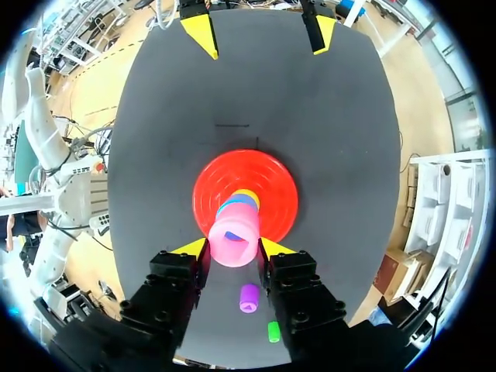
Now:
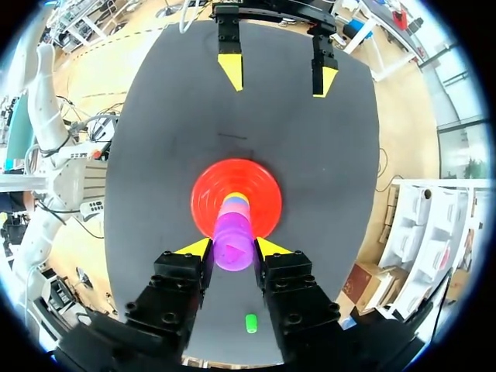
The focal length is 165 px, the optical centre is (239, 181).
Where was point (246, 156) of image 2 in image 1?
[250, 145]
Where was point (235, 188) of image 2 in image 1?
[241, 184]
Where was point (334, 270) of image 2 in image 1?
[362, 264]
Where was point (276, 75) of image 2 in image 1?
[270, 55]
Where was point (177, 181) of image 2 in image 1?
[177, 184]
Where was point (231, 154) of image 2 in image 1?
[232, 146]
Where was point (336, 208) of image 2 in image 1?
[360, 193]
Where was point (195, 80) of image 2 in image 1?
[185, 75]
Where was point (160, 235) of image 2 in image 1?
[167, 244]
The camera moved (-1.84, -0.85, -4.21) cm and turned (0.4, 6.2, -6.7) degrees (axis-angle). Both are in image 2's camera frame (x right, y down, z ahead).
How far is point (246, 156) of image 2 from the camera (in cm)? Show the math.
Match in image 1: (250, 145)
Lens distortion: small
Corrected for the turn = (250, 145) rotated by (-0.4, -6.2, 6.7) degrees = (236, 147)
Disparity in x = 236 - 246 = -10 px
Pixels from centre = 236 - 239 = -3 px
Depth = (focal length · move right - pixels from centre · move ahead) / disparity = (165 · (-1.84) - (-3) · (-4.21)) / (-10) = (-303.6 - 12.63) / (-10) = -316.23 / (-10) = 31.6 cm
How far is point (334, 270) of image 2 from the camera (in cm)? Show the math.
Match in image 1: (362, 264)
Lens distortion: too large to triangulate
Estimated depth ≈ 31.6 cm
